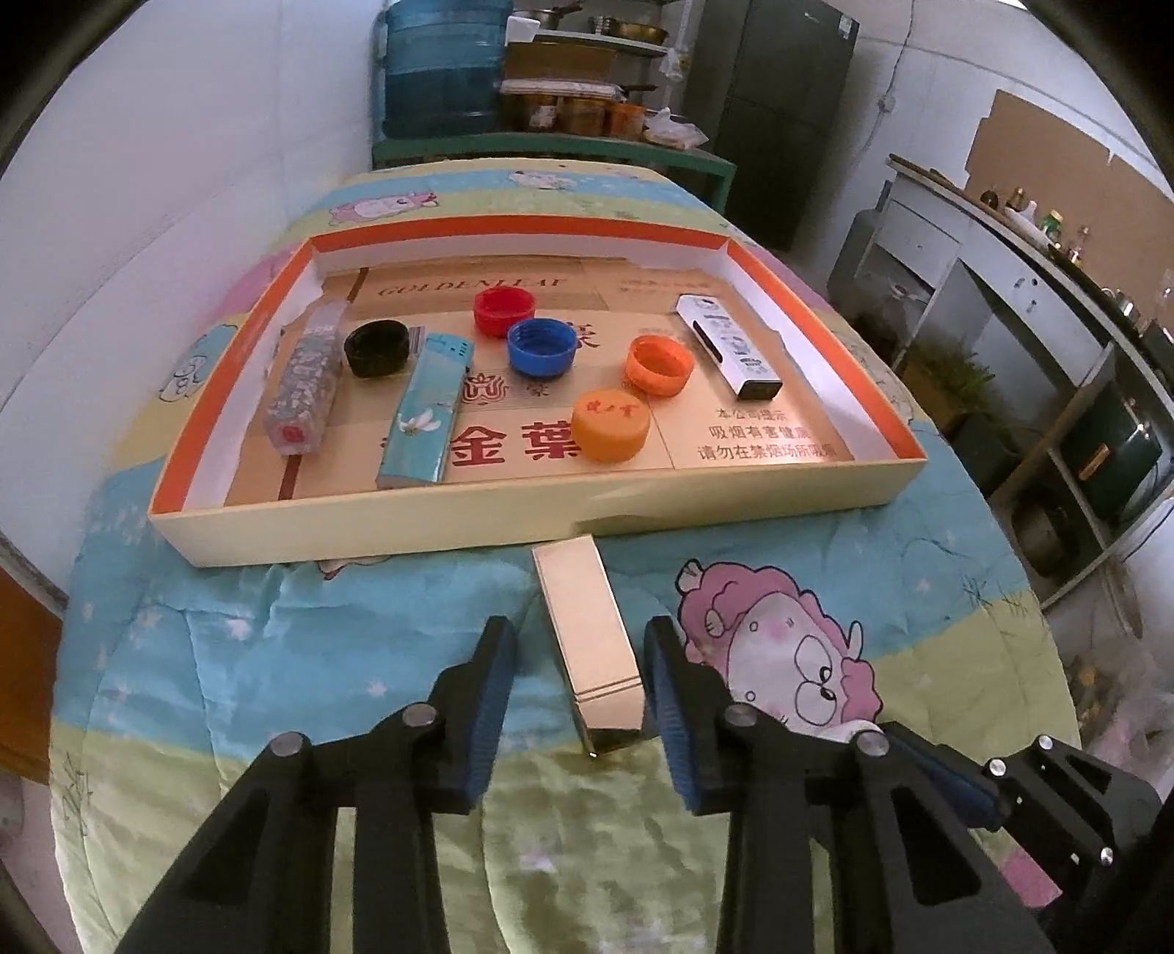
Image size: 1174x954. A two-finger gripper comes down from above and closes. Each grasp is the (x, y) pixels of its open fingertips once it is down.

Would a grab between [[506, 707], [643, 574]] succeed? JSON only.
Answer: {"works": true}

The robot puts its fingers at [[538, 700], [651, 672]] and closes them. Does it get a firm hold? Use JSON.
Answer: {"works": true}

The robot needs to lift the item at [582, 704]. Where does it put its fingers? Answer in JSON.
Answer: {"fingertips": [[515, 666], [649, 633]]}

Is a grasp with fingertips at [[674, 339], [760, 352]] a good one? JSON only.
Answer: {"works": true}

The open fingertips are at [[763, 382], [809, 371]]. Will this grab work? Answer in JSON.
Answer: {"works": false, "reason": "finger_hits_object"}

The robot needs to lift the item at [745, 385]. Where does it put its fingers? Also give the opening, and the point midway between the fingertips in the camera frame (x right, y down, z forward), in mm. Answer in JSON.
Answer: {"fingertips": [[659, 343], [774, 352]], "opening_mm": 73, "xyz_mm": [75, -89, 223]}

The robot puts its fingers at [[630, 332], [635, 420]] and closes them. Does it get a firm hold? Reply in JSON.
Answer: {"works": false, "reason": "blocked"}

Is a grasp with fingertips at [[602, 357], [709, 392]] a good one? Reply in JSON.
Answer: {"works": true}

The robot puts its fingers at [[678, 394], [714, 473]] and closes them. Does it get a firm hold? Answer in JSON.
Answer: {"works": false, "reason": "misses"}

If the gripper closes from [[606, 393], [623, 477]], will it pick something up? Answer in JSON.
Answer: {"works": true}

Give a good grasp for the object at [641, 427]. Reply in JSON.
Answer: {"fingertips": [[545, 416], [671, 448]]}

